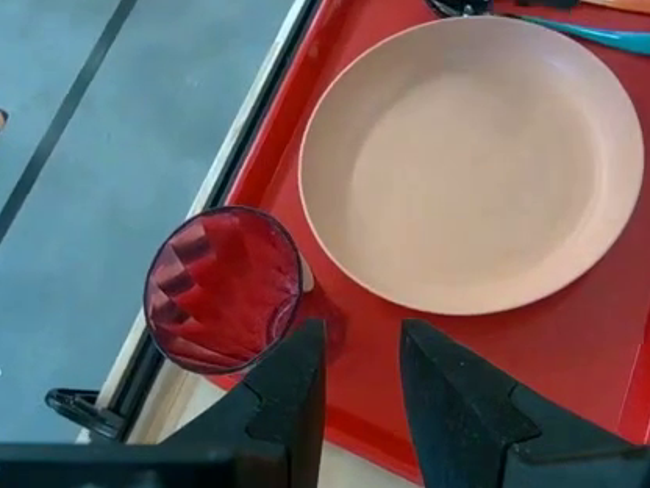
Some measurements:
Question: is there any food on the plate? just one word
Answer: no

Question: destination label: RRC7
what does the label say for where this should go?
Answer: the label says it should go to RRC7.

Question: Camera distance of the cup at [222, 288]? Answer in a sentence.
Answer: The z-distance from the camera to the cup at [222, 288] is 301 millimeters.

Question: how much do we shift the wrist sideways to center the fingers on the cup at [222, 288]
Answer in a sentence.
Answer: To be in line with the cup at [222, 288], the fingertips should slide 70 millimeters to the left.

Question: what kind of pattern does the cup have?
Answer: it has a faceted, diamond-like pattern on its sides.

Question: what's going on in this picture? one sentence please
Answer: a gripper is held over a red tray that has a pale pinkish-beige plate and a see-through red cup near its edge, with some utensils partly in view at the top.

